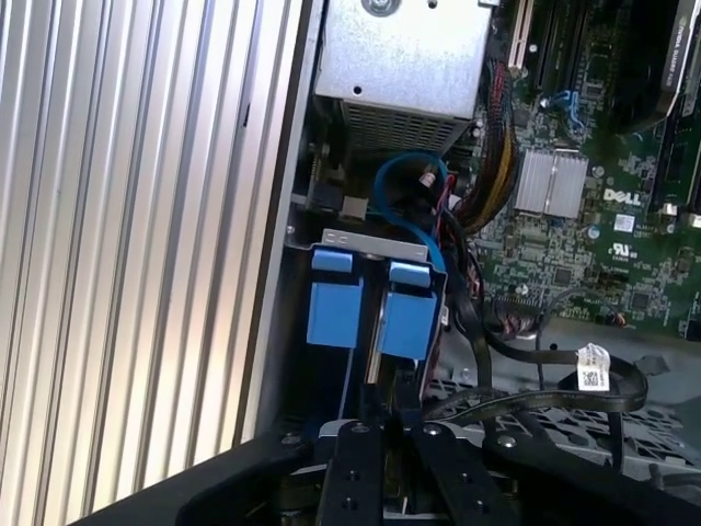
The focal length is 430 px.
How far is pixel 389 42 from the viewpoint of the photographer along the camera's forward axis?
165 millimetres

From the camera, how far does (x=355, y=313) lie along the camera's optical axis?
18.1 cm

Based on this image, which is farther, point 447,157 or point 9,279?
point 9,279

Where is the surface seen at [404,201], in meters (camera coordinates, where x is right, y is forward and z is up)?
(0.031, 0.250, 0.039)

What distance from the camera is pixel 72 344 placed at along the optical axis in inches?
13.81

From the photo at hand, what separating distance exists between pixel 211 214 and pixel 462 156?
0.195 meters

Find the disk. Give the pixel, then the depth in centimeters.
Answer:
[335,306], 18.1 centimeters

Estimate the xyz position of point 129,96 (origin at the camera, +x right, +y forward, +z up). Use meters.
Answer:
(-0.174, 0.336, 0.134)

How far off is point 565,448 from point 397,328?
13.6 centimetres

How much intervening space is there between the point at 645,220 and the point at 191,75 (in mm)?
354

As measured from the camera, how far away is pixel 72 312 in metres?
0.349

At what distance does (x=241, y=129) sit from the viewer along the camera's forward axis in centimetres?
33.6

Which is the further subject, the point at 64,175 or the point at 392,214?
the point at 64,175

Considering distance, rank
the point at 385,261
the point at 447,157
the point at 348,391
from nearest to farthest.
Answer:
the point at 385,261 → the point at 348,391 → the point at 447,157

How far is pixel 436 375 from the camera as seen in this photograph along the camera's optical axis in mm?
329

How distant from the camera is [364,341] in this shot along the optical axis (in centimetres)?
19.8

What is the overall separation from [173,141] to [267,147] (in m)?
0.074

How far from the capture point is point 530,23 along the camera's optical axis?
11.44 inches
